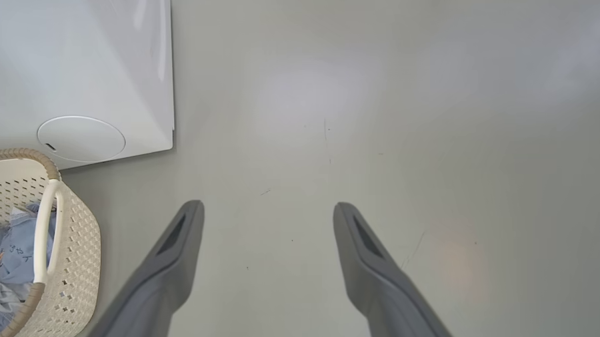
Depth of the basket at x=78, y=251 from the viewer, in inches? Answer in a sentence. From where the picture was taken, the basket at x=78, y=251 is about 13.1 inches away.
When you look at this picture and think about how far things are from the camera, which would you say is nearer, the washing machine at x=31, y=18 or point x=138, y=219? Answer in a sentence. In this photo, of the washing machine at x=31, y=18 and point x=138, y=219, the one closer to the camera is the washing machine at x=31, y=18.
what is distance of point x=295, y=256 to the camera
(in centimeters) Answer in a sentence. Seen from the camera, point x=295, y=256 lies at a depth of 41.3 centimeters.
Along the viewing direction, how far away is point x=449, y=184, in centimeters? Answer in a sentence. The distance from the camera to point x=449, y=184 is 46.2 centimeters.
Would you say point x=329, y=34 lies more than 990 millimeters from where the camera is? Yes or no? No.
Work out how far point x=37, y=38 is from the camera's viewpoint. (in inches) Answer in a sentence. Looking through the camera, point x=37, y=38 is about 10.3 inches away.
